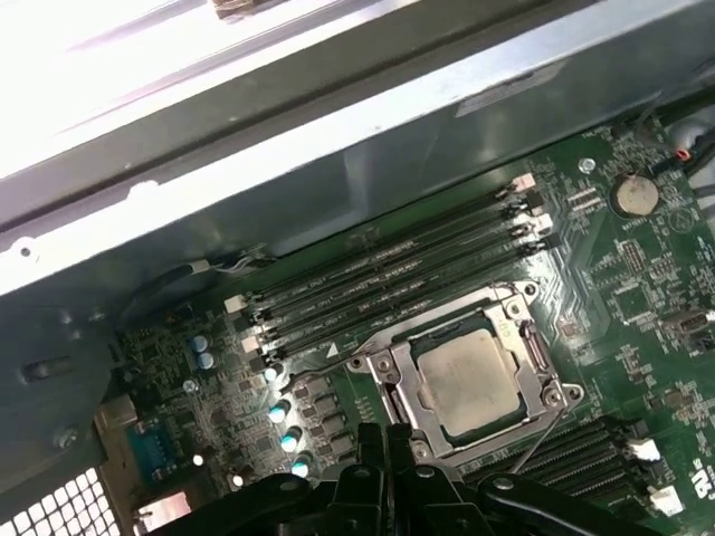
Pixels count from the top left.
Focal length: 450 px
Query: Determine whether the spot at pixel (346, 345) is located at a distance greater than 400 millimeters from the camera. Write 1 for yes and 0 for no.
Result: 0
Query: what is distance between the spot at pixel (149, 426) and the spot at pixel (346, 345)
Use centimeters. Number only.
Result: 10.6
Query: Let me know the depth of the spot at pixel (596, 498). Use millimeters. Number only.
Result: 211
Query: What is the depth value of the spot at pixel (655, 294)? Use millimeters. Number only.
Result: 220
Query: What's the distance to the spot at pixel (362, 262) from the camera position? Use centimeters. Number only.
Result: 22.2
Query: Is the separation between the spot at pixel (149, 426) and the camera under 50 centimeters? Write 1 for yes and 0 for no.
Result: 1
